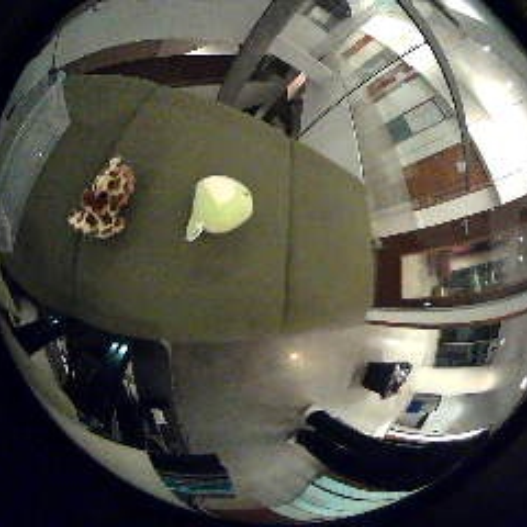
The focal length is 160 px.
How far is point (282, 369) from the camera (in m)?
0.826
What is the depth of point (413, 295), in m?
1.182
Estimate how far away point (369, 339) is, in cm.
134.5
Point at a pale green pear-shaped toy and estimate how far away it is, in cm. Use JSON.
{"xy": [222, 203], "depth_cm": 29.5}
